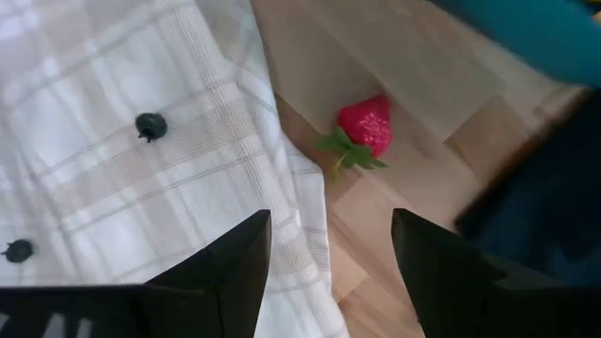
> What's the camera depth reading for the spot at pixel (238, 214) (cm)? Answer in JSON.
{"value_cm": 17}
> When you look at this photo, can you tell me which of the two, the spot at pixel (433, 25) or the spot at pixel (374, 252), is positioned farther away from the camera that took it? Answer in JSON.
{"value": "spot at pixel (374, 252)"}
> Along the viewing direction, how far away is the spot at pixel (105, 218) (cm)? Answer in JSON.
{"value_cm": 19}
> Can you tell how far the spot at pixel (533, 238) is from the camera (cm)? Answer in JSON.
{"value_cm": 17}
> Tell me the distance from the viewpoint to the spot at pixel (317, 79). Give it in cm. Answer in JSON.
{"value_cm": 17}
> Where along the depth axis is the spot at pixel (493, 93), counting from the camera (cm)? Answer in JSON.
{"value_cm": 17}
